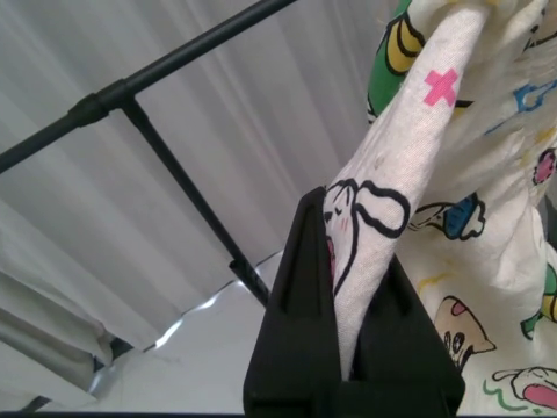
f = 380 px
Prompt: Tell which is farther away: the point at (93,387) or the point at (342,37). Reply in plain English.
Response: Looking at the point at (93,387) and the point at (342,37), the one further back is the point at (93,387).

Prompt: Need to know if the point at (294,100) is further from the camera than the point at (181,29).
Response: yes

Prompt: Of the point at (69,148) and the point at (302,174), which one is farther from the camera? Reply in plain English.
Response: Looking at the point at (302,174) and the point at (69,148), the one further back is the point at (302,174).

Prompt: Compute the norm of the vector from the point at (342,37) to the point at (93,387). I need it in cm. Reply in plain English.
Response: The distance from the point at (342,37) to the point at (93,387) is 179 cm.

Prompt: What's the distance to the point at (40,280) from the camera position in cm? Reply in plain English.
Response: Along the camera's viewing axis, the point at (40,280) is 138 cm out.

